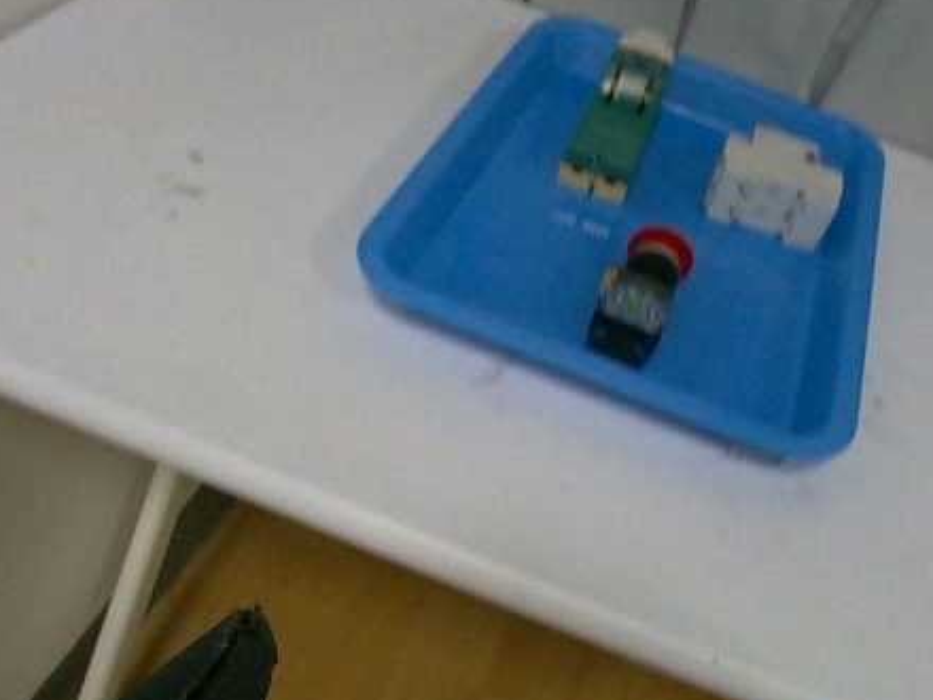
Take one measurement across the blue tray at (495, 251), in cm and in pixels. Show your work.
Actual span ≈ 26.4 cm
Edges: (437, 140), (868, 314)
Span in the image = √((868 - 437)² + (314 - 140)²) = 465 px
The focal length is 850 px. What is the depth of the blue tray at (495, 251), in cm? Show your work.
Depth = focal length · actual span / span in the image = 850 · 26.4 / 465 = 48.3 cm
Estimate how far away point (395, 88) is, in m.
0.556
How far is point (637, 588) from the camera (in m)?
0.368
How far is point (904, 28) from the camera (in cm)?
57.2
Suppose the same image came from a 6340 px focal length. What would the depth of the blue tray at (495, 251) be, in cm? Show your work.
Depth = focal length · actual span / span in the image = 6340 · 26.4 / 465 = 359.9 cm
